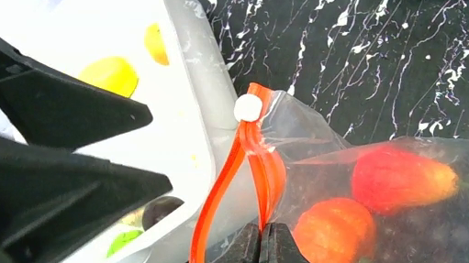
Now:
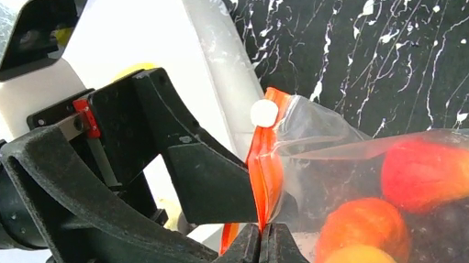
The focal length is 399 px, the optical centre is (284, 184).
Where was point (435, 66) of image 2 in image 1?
[401, 78]
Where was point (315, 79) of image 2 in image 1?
[288, 82]
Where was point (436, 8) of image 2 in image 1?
[405, 25]
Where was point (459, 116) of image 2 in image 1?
[420, 125]
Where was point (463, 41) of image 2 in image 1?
[428, 57]
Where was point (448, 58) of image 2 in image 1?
[413, 71]
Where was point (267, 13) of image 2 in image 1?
[245, 16]
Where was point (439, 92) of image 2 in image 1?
[404, 102]
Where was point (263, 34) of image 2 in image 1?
[240, 36]
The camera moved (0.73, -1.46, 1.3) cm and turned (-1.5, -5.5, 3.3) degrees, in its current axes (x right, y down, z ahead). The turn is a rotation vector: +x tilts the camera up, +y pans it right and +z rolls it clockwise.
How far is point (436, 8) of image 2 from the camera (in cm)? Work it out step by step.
Match in image 1: (405, 25)
Lens distortion: small
With the camera's turn undone = (405, 25) rotated by (1.5, 5.5, -3.3) degrees = (440, -1)
Parallax in y = -1 − 8 = -9 px, too small to triangulate
Depth ≈ 39.4 cm
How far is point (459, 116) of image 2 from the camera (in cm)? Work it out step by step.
Match in image 1: (420, 125)
Lens distortion: small
With the camera's turn undone = (420, 125) rotated by (1.5, 5.5, -3.3) degrees = (461, 103)
Parallax in y = 103 − 116 = -13 px
Pixels from centre = 103 − 184 = -81 px
Depth = (focal length × move down − pixels from centre × move ahead) / parallax = (399 × (-1.46) − (-81) × 1.3) / (-13) = (-582.54 − (-105.3)) / (-13) = -477.24 / (-13) = 36.7 cm
